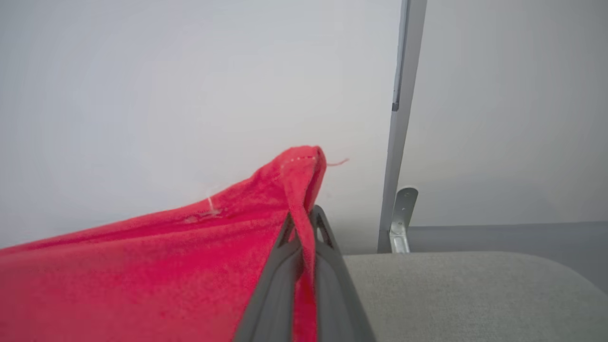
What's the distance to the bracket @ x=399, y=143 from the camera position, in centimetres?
About 36.1 centimetres from the camera.
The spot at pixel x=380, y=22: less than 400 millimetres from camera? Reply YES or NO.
YES
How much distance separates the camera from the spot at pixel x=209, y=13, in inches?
The spot at pixel x=209, y=13 sits about 10.2 inches away.
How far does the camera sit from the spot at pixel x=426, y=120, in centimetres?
It's roughly 34.1 centimetres from the lens.
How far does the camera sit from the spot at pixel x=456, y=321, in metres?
The camera is 0.212 metres from the spot at pixel x=456, y=321.
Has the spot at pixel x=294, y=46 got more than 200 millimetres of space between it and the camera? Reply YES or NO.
YES
